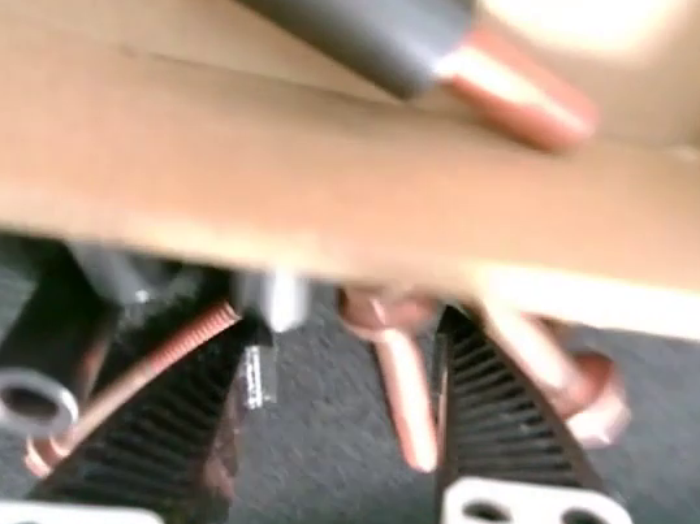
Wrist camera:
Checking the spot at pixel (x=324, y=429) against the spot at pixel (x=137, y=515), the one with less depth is the spot at pixel (x=137, y=515).
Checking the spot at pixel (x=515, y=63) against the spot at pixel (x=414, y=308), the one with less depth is the spot at pixel (x=515, y=63).
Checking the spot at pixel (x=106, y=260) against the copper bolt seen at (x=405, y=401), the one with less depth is the spot at pixel (x=106, y=260).
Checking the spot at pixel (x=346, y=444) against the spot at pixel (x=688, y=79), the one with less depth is the spot at pixel (x=688, y=79).
